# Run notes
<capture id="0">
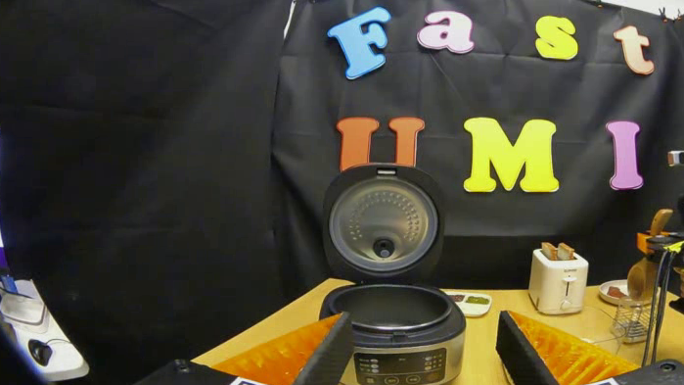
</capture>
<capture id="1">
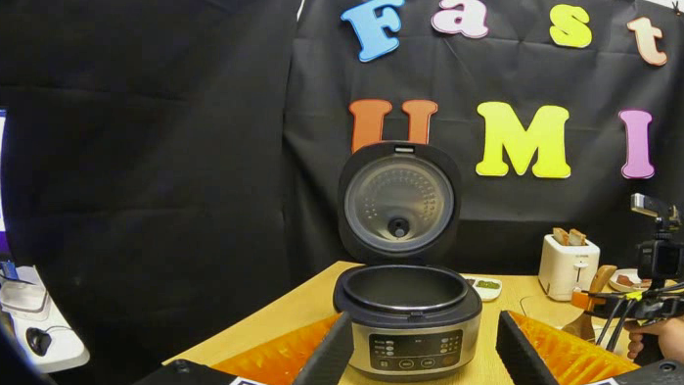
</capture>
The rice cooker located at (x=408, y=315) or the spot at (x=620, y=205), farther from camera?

The spot at (x=620, y=205)

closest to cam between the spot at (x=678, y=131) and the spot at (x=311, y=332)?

The spot at (x=311, y=332)

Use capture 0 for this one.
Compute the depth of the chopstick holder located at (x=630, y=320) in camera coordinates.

14.4 in

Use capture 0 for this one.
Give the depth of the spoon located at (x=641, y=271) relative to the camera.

12.2 in

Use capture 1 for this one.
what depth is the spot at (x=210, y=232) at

36.7 in

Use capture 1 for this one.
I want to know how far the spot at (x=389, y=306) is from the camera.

14.9 in

